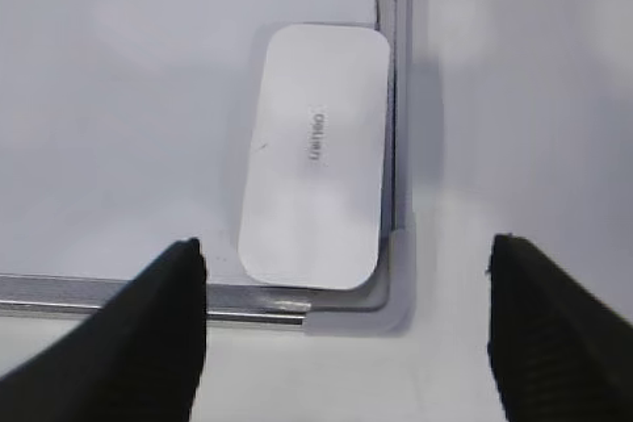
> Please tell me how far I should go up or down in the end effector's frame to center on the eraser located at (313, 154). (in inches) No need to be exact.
2 inches down.
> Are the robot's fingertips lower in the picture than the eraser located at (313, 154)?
Yes.
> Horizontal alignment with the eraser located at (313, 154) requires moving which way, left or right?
Left.
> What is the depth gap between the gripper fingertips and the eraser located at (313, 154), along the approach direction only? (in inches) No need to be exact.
Approximately 6 inches.
